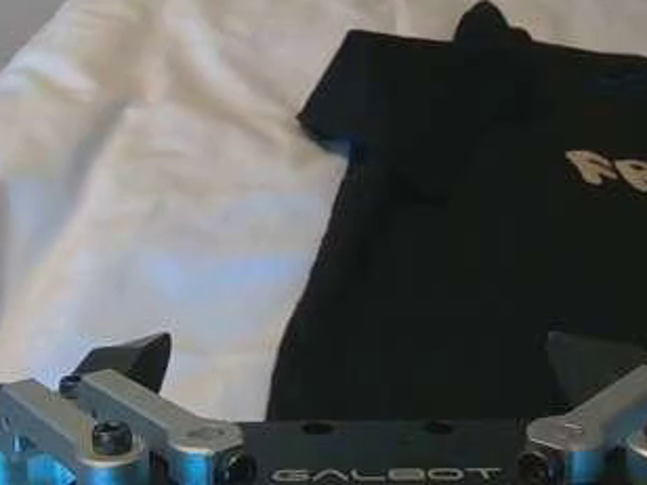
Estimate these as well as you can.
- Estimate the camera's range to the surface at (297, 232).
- 45.7 centimeters
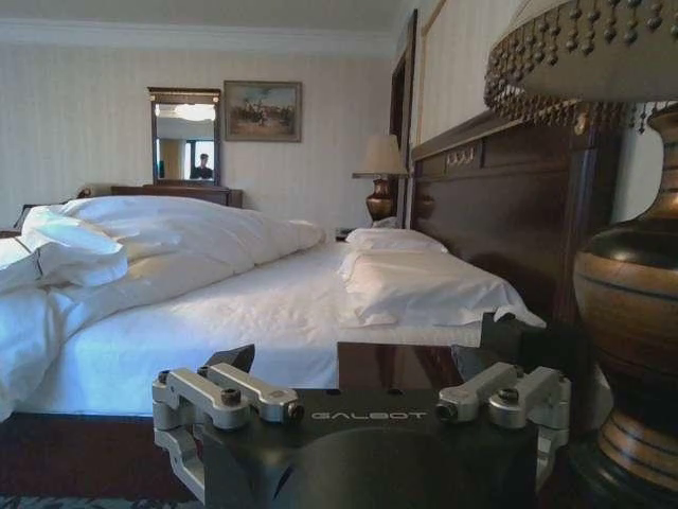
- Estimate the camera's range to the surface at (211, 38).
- 419.9 centimeters
